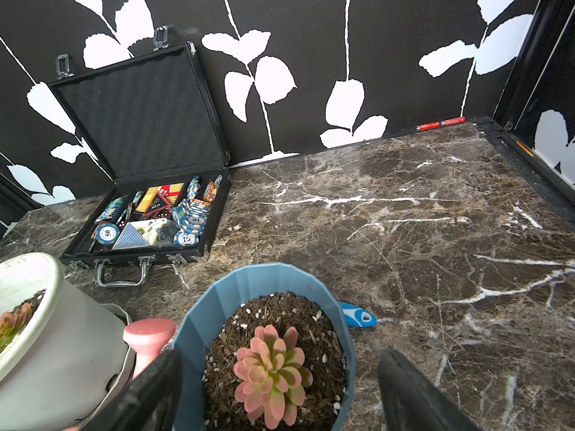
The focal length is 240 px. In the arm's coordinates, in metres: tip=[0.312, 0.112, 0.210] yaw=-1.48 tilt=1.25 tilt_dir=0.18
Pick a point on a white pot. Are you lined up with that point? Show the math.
White pot: at (44, 385)
Where the gripper would land, going straight down: (318, 411)
Gap right in the picture: about -0.262 m
Gap up in the picture: about 0.025 m
Picture right, in the arm's axes = (cos(yaw), sin(yaw)) = (cos(-1.48), sin(-1.48)) = (0.091, -0.996)
Picture up, in the arm's axes = (-sin(yaw), cos(yaw)) = (0.996, 0.091)
Move = gap right * picture right + gap up * picture up = -0.262 * (0.091, -0.996) + 0.025 * (0.996, 0.091) = (0.001, 0.263) m
New position = tip + move = (0.312, 0.112) + (0.001, 0.263) = (0.313, 0.375) m
Length of the move = sqrt(0.001^2 + 0.263^2) = 0.263 m
Lined up (within 0.02 m)? 0.263 >= 0.02, so no
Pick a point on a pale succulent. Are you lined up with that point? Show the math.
Pale succulent: at (269, 369)
Where the gripper would land, going straight down: (318, 411)
Gap right in the picture: about -0.031 m
Gap up in the picture: about 0.022 m
Picture right, in the arm's axes = (cos(yaw), sin(yaw)) = (cos(-1.48), sin(-1.48)) = (0.091, -0.996)
Picture up, in the arm's axes = (-sin(yaw), cos(yaw)) = (0.996, 0.091)
Move = gap right * picture right + gap up * picture up = -0.031 * (0.091, -0.996) + 0.022 * (0.996, 0.091) = (0.019, 0.033) m
New position = tip + move = (0.312, 0.112) + (0.019, 0.033) = (0.331, 0.145) m
Length of the move = sqrt(0.019^2 + 0.033^2) = 0.038 m
Lined up (within 0.02 m)? 0.038 >= 0.02, so no
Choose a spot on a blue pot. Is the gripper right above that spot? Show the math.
Blue pot: at (252, 282)
Where the gripper would land, going straight down: (318, 411)
Gap right in the picture: about -0.049 m
Gap up in the picture: about 0.091 m
Picture right, in the arm's axes = (cos(yaw), sin(yaw)) = (cos(-1.48), sin(-1.48)) = (0.091, -0.996)
Picture up, in the arm's axes = (-sin(yaw), cos(yaw)) = (0.996, 0.091)
Move = gap right * picture right + gap up * picture up = -0.049 * (0.091, -0.996) + 0.091 * (0.996, 0.091) = (0.086, 0.057) m
New position = tip + move = (0.312, 0.112) + (0.086, 0.057) = (0.398, 0.169) m
Length of the move = sqrt(0.086^2 + 0.057^2) = 0.103 m
Lined up (within 0.02 m)? 0.103 >= 0.02, so no
